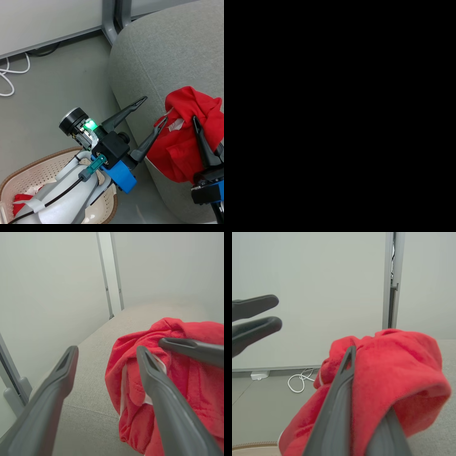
By what amount is the surface at (289,337) deeper than the surface at (342,268)? Approx. 16.6 centimeters
By what amount is the surface at (269,351) deeper than the surface at (351,274)? Approx. 20.1 centimeters
How far does the surface at (368,318) lie from the point of view of this shot? Approx. 74.4 centimeters
